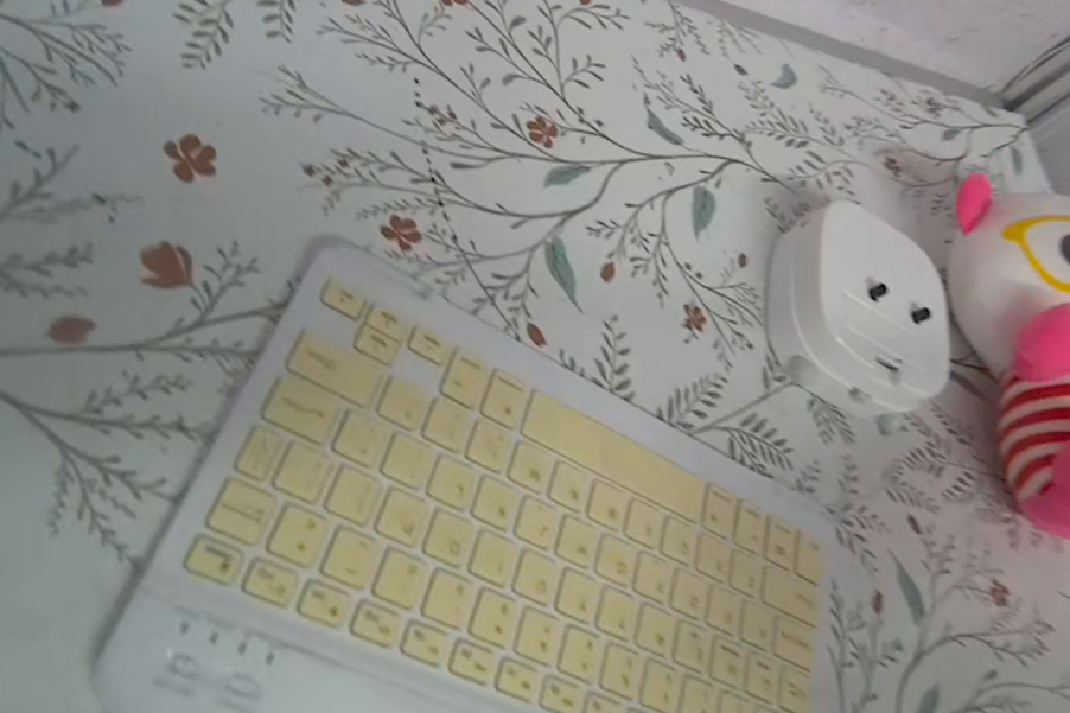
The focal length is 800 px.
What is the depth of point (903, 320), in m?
0.373
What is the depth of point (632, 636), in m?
0.281
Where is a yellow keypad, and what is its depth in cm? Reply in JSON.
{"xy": [470, 530], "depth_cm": 26.5}
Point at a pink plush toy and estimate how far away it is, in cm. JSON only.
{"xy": [1039, 269], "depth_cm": 43.0}
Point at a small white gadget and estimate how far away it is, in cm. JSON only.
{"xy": [857, 304], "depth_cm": 36.5}
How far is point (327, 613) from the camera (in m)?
0.233
